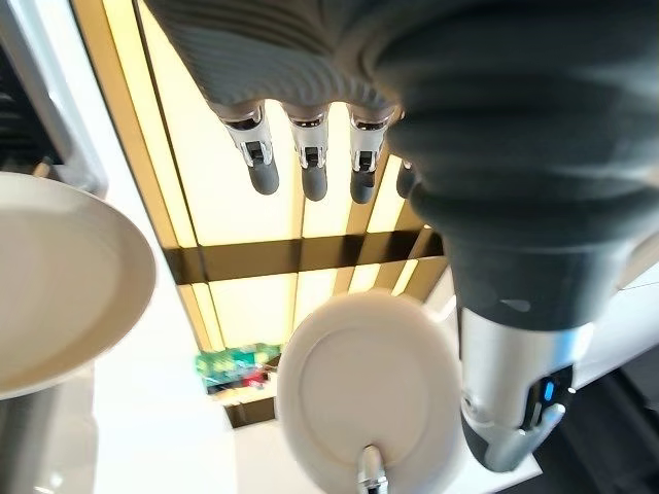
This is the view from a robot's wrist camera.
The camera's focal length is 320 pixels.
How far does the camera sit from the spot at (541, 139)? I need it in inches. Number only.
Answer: 2.1
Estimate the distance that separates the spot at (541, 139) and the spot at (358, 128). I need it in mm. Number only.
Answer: 108
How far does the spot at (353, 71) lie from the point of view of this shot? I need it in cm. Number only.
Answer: 6.8
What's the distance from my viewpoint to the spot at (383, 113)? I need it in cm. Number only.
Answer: 13.0
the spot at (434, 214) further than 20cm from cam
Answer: no
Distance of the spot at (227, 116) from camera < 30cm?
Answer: yes
